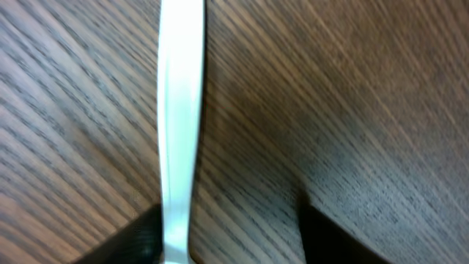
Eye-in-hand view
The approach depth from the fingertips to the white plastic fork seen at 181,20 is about 0.2 in.
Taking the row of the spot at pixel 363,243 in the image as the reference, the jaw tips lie above it.
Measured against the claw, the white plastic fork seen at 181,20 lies left.
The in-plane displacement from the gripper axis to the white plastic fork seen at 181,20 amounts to 0.6 in to the left and 2.8 in up.
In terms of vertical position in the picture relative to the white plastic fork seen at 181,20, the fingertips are further down.
